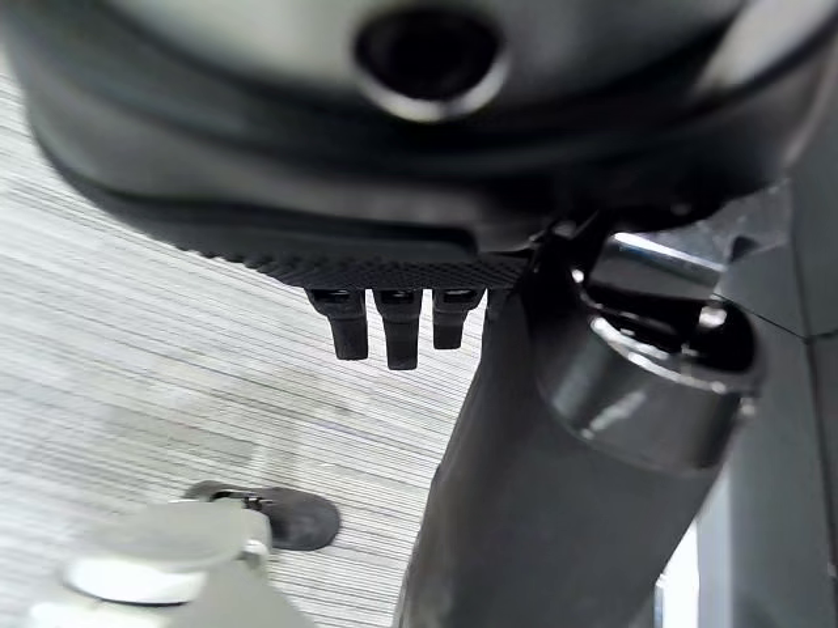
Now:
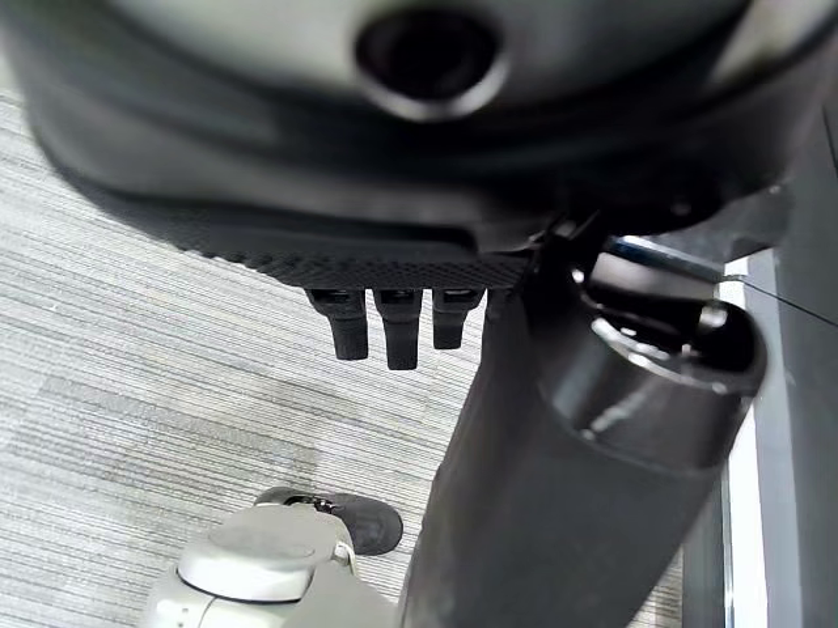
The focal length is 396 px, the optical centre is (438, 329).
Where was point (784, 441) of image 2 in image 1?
hidden
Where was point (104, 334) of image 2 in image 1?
[18, 317]
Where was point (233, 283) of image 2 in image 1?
[164, 265]
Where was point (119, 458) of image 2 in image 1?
[33, 450]
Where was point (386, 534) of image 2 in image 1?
[322, 529]
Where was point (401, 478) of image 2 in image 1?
[342, 470]
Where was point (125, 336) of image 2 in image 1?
[41, 320]
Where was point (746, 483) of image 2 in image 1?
hidden
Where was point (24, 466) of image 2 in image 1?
out of view
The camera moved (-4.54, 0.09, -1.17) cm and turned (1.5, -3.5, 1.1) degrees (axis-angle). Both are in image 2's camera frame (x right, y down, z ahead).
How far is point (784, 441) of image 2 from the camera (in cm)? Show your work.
Same point in image 1: hidden, so can't triangulate
Depth ~ 59.7 cm
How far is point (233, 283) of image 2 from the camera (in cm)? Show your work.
Same point in image 1: (164, 265)
Lens distortion: small
With the camera's turn undone = (164, 265) rotated by (-1.5, 3.5, -1.1) degrees = (198, 283)
Disparity in x = 198 - 233 = -35 px
Pixels from centre = 198 - 438 = -240 px
Depth = (focal length * move right - pixels from centre * move ahead) / disparity = (396 * (-4.54) - (-240) * (-1.17)) / (-35) = (-1797.84 - 280.8) / (-35) = -2078.64 / (-35) = 59.4 cm
